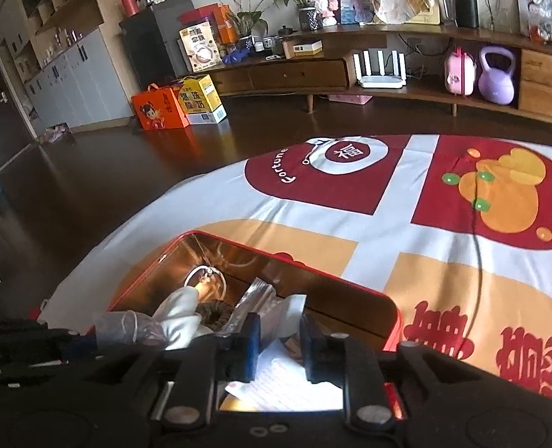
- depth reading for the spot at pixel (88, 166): 7.3 ft
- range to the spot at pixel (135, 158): 6.5 ft
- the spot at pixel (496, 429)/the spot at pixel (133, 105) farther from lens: The spot at pixel (133, 105)
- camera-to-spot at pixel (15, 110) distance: 11.4 ft
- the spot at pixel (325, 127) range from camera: 5.3 ft
